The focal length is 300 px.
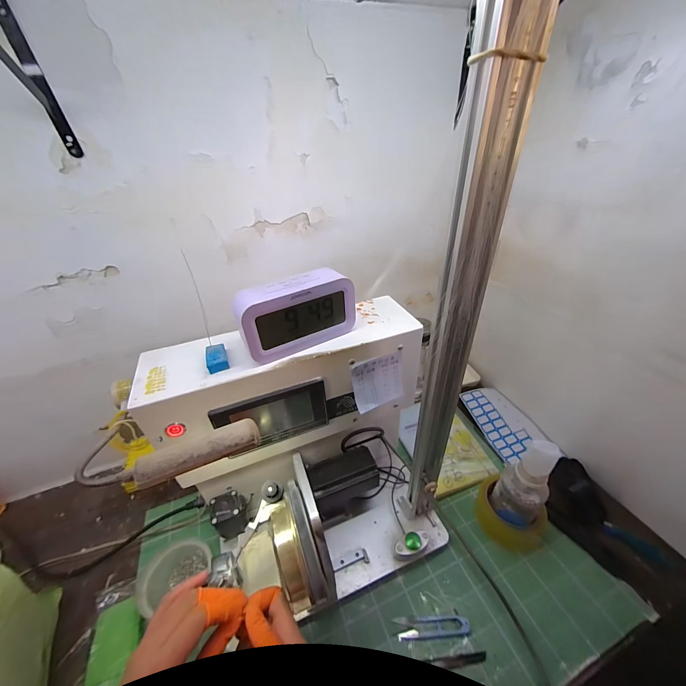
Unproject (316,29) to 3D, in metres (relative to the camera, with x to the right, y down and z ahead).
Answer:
(-0.036, -0.425, 0.406)

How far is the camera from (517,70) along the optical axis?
180 mm

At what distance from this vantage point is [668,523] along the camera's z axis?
0.464 metres

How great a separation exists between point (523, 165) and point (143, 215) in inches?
25.29

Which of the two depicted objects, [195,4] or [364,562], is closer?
[195,4]

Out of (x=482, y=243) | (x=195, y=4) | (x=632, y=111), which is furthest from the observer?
(x=632, y=111)

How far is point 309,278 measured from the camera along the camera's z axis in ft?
1.136

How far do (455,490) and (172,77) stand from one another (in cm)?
76.0

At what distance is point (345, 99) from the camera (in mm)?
457

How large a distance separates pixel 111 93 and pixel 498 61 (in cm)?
45.0

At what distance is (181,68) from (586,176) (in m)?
0.601

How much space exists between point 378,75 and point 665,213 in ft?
1.463

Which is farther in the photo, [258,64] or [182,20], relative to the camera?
[258,64]

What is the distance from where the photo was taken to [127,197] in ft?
1.396

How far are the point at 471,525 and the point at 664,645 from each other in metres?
0.253

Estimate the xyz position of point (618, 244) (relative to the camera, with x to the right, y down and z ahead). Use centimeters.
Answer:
(42.0, -15.0, 45.6)

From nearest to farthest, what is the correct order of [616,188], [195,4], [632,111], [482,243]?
[482,243] → [195,4] → [632,111] → [616,188]

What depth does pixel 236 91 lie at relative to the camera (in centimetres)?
41.1

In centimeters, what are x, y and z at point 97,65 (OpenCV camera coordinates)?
(-29.0, -32.8, 35.3)

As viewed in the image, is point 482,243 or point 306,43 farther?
point 306,43

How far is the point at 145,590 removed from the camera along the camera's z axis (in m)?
0.421

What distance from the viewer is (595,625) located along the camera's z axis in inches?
15.90

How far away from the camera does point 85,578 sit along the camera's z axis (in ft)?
1.548
